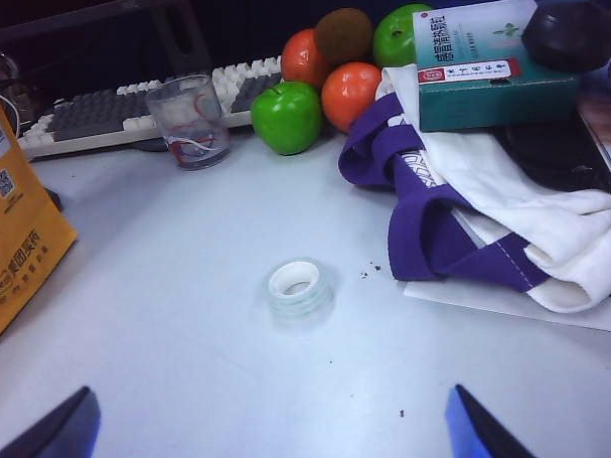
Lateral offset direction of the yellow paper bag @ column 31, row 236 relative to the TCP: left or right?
left
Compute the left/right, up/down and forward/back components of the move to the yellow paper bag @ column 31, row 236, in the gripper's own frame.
Left: 0.245 meters; down: 0.144 meters; forward: 0.266 meters
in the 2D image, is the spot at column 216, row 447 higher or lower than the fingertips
Lower
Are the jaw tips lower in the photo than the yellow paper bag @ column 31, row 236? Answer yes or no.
Yes
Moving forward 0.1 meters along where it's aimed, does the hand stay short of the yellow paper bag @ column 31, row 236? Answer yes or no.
Yes
